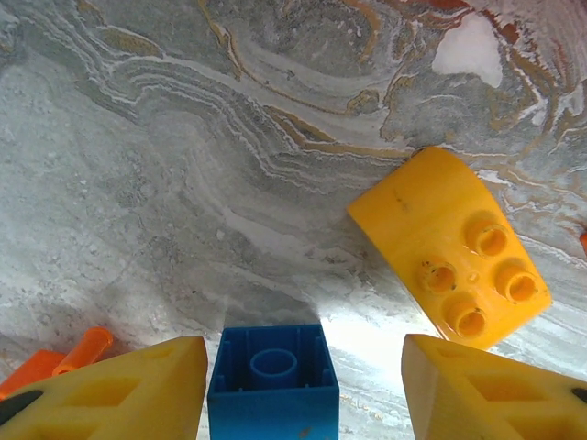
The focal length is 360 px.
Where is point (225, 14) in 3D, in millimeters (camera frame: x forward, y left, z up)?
(95, 19, 55)

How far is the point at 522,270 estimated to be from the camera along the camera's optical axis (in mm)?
94

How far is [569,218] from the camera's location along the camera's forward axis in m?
0.115

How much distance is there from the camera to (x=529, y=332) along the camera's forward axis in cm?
12.3

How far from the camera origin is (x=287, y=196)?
0.349 feet

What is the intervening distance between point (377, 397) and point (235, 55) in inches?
4.65

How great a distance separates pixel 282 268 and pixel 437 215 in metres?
0.048

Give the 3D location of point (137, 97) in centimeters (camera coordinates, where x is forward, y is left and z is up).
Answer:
(9.7, 4.4, 3.4)

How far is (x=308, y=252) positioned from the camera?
4.36 inches

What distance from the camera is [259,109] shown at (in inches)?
3.96

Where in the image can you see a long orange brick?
[55, 361]

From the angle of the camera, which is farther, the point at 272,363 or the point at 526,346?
the point at 526,346

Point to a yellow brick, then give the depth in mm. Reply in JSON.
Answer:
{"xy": [449, 243], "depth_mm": 93}

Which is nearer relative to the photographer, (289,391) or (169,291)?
(289,391)

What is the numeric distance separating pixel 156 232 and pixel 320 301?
54mm

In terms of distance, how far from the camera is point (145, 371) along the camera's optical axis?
0.233ft

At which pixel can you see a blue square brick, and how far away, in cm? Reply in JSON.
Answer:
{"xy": [272, 380], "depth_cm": 8.8}

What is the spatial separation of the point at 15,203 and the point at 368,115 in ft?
0.340

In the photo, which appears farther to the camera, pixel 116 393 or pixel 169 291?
pixel 169 291

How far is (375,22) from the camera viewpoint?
98 millimetres
